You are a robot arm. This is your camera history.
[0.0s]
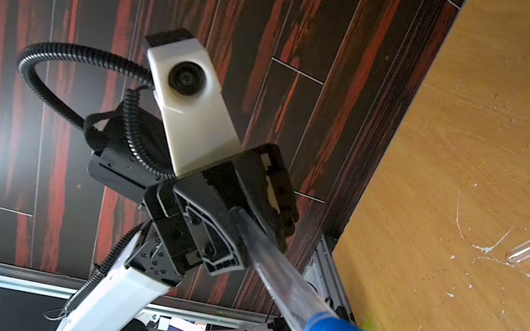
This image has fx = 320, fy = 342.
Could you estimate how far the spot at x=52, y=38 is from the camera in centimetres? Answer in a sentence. The camera is separated from the spot at x=52, y=38 by 64.3 centimetres.
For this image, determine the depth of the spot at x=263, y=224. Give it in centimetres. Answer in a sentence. The distance between the lens and the spot at x=263, y=224 is 18.7 centimetres.
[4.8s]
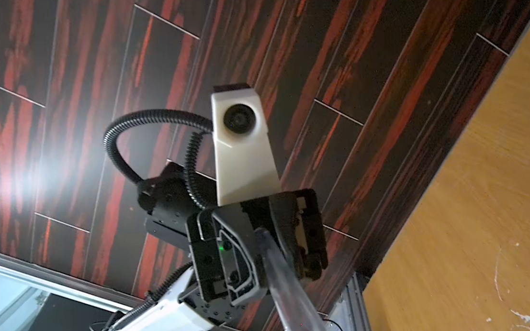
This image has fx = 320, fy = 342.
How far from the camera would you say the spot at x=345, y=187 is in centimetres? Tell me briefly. The depth of the spot at x=345, y=187 is 70.7 centimetres.
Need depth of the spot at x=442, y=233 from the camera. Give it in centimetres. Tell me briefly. The depth of the spot at x=442, y=233 is 50.0 centimetres.
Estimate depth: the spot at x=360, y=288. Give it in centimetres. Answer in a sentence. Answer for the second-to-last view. Along the camera's viewing axis, the spot at x=360, y=288 is 56.9 centimetres out.
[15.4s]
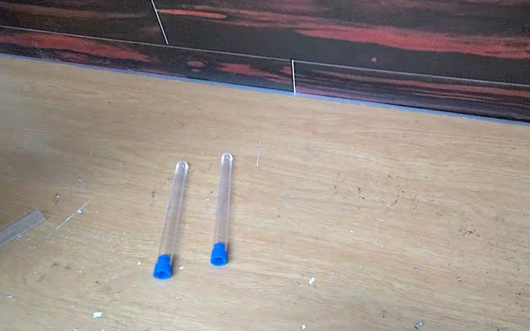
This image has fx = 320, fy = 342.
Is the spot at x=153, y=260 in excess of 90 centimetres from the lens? No.
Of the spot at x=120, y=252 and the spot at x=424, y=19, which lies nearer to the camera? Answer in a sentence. Checking the spot at x=120, y=252 against the spot at x=424, y=19, the one with less depth is the spot at x=120, y=252.
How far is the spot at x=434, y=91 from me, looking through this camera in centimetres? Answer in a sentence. The photo places the spot at x=434, y=91 at a depth of 49.6 centimetres.
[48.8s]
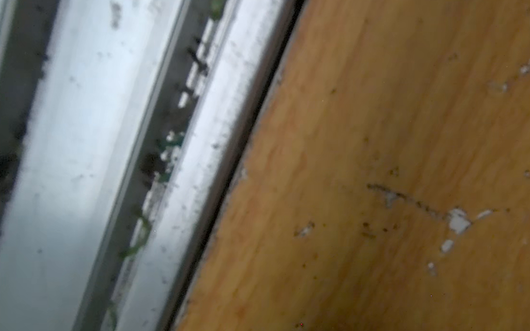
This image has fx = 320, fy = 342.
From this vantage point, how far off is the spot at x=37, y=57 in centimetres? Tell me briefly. The spot at x=37, y=57 sits 8.6 centimetres from the camera.
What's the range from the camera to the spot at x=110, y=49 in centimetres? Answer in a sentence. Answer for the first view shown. Seen from the camera, the spot at x=110, y=49 lies at a depth of 64.8 centimetres.
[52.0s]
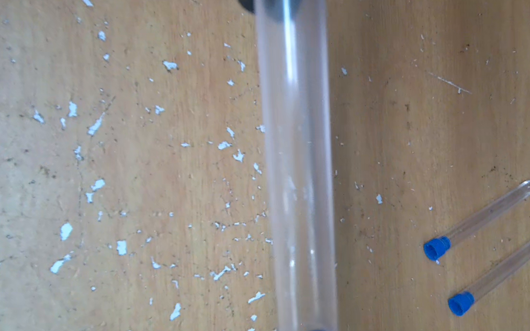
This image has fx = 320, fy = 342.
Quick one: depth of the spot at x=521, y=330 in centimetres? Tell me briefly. The depth of the spot at x=521, y=330 is 28.3 centimetres.
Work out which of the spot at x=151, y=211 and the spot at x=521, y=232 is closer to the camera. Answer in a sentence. Of the two, the spot at x=151, y=211 and the spot at x=521, y=232, the one nearest the camera is the spot at x=151, y=211.
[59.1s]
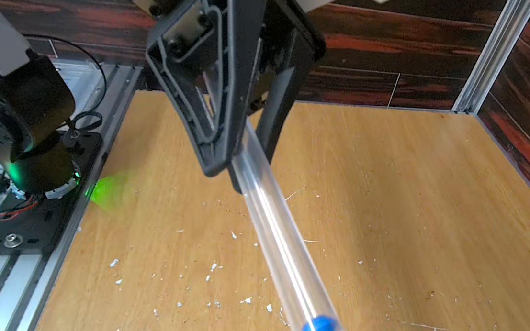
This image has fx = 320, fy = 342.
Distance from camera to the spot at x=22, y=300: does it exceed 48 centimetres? No.
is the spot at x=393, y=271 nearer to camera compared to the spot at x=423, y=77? Yes.
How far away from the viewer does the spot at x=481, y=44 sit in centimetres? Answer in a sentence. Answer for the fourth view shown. The camera is separated from the spot at x=481, y=44 by 7.7 centimetres.
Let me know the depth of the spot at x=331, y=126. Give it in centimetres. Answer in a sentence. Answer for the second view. Relative to the camera, the spot at x=331, y=126 sits at a depth of 66.9 centimetres.
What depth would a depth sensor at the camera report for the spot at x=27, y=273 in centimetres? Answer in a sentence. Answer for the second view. The distance between the lens and the spot at x=27, y=273 is 87.3 centimetres.
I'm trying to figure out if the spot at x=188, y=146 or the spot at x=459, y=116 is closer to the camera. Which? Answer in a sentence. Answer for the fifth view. Between the spot at x=188, y=146 and the spot at x=459, y=116, the lens is nearest to the spot at x=188, y=146.
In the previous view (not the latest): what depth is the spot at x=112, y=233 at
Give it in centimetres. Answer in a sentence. Measured from the camera, the spot at x=112, y=233 is 20.7 centimetres away.
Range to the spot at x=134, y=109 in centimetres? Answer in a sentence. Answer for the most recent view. The camera is separated from the spot at x=134, y=109 by 64.0 centimetres.
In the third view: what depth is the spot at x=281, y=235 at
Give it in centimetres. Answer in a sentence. The spot at x=281, y=235 lies at roughly 35.9 centimetres from the camera.
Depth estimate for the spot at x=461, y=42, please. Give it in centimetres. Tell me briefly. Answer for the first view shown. The spot at x=461, y=42 is at a depth of 51.6 centimetres.
